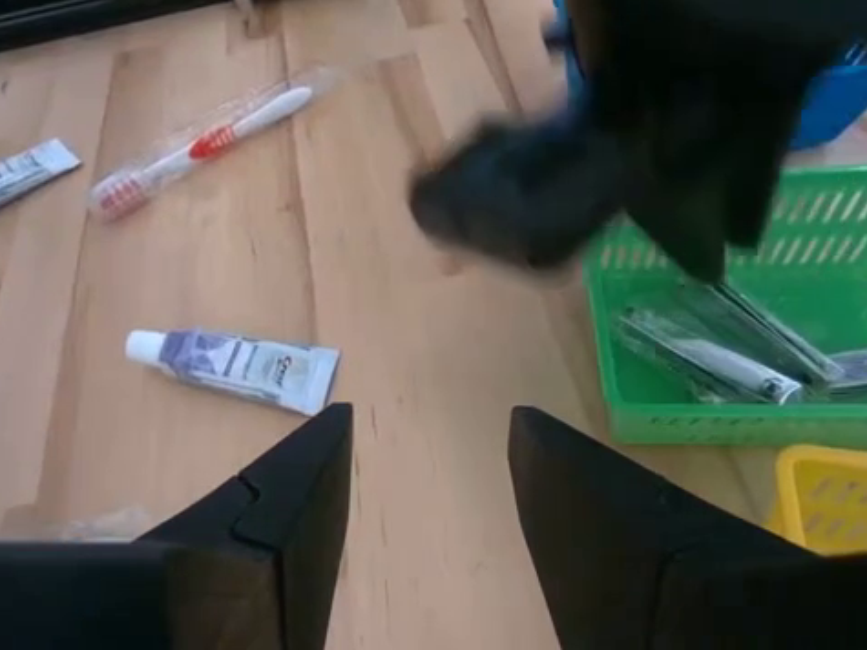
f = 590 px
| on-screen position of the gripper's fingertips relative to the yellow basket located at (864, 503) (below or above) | Above. |
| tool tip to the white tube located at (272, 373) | 181 millimeters. |
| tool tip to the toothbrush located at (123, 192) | 323 millimeters. |
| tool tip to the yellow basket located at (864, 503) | 170 millimeters. |
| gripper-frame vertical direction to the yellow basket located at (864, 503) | Down. |
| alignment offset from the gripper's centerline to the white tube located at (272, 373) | Left by 65 millimeters; down by 64 millimeters. |
